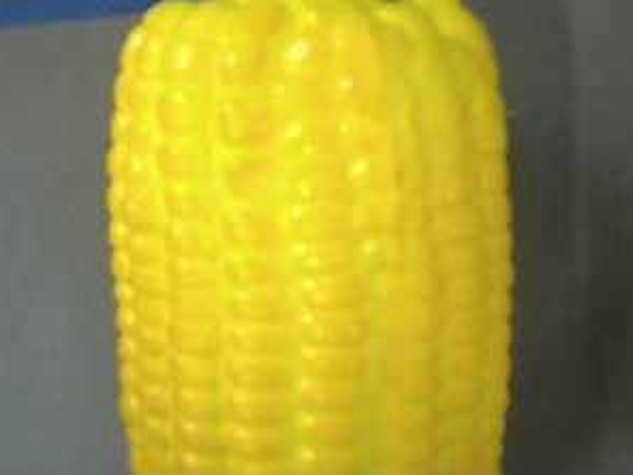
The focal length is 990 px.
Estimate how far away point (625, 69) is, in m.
0.154
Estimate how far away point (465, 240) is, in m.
0.117
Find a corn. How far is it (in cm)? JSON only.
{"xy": [311, 259], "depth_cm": 11.2}
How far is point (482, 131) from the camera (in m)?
0.119
